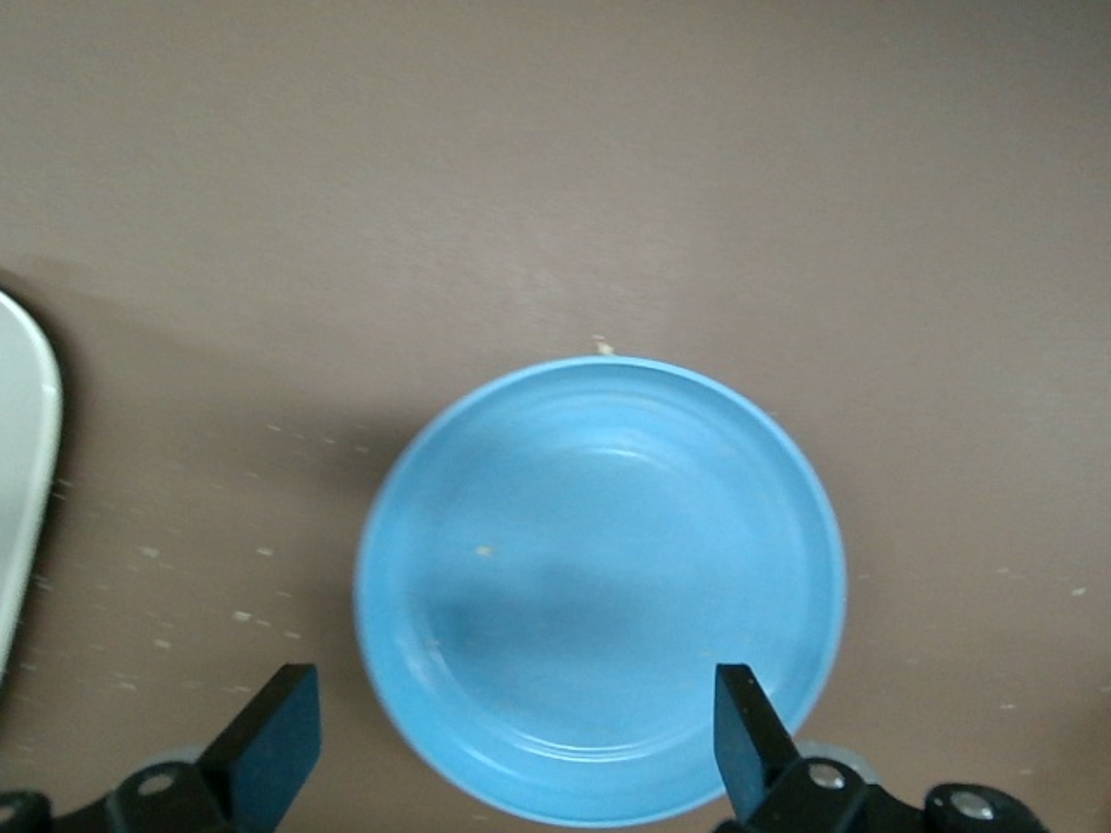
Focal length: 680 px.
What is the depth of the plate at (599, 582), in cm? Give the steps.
Real size ≈ 19.8 cm
Opposite edges: (413, 747), (782, 433)
Size in the image = √((782 - 413)² + (747 - 433)²) = 485 px
Depth = focal length · real size / size in the image = 680 · 19.8 / 485 = 27.8 cm
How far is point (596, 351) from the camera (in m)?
0.290
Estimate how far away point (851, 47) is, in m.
0.285
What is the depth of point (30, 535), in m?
0.263
